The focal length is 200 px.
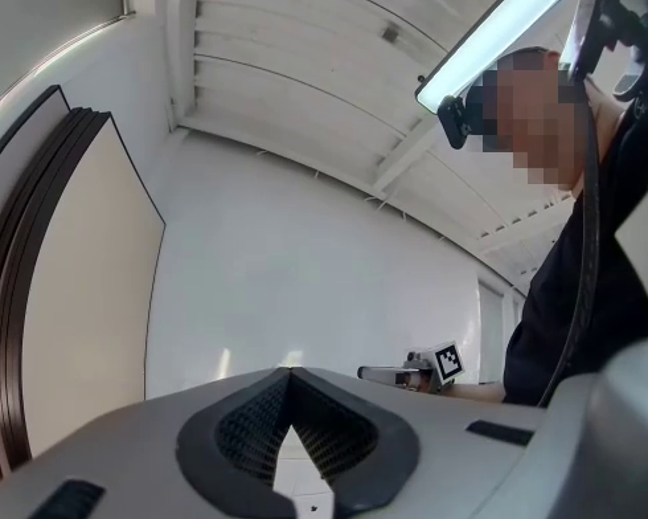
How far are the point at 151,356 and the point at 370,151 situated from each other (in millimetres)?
2469

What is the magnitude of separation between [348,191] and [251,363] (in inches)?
73.90

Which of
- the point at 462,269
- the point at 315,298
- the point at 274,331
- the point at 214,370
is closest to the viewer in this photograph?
the point at 214,370

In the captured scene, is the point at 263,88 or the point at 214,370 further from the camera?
the point at 263,88

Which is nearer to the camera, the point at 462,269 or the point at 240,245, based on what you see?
the point at 240,245

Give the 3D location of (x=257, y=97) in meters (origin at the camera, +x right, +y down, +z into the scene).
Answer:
(-0.516, -1.414, 1.405)

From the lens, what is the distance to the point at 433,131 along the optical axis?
1.350m

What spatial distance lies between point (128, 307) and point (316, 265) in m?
1.343

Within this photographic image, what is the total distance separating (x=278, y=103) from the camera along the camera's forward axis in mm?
1464

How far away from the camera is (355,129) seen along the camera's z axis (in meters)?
1.650

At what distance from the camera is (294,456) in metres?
0.706

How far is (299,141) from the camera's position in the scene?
1787mm

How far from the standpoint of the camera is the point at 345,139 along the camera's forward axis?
5.779ft

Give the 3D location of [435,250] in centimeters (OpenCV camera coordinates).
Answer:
(145.8, -12.2, 251.5)

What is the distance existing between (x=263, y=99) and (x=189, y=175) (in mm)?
917

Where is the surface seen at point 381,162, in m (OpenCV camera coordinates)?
(0.600, -0.982, 1.944)

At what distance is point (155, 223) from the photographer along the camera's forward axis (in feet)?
3.298

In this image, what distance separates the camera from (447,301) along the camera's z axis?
2327mm

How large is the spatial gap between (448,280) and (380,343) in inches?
57.12

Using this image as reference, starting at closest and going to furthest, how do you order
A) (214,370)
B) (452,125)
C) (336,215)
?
(452,125) < (214,370) < (336,215)

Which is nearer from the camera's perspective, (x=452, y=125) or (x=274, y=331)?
(x=452, y=125)

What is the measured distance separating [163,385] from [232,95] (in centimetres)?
234.1

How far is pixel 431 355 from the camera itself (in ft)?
1.093
